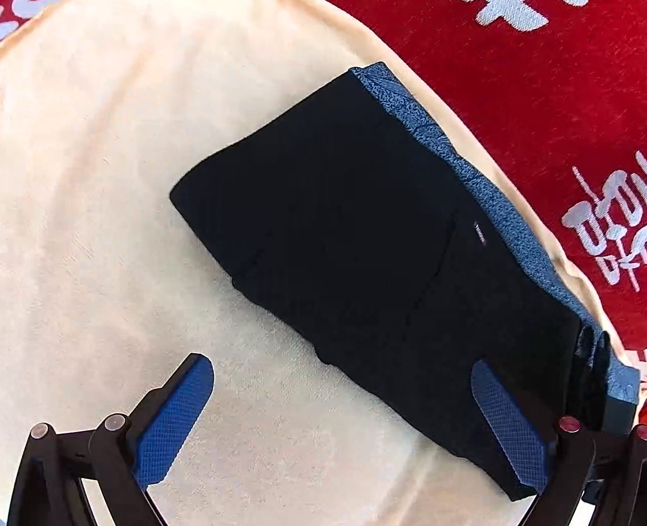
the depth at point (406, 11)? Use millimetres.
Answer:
Its depth is about 193 millimetres.
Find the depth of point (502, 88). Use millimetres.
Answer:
Somewhere near 210 millimetres.
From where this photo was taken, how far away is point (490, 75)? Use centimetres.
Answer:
Somewhere near 20.6 centimetres.
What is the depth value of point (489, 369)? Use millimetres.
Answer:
It's 86 millimetres away.
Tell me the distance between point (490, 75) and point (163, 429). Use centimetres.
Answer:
Looks like 31.3 centimetres.
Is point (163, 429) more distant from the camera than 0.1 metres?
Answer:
nope
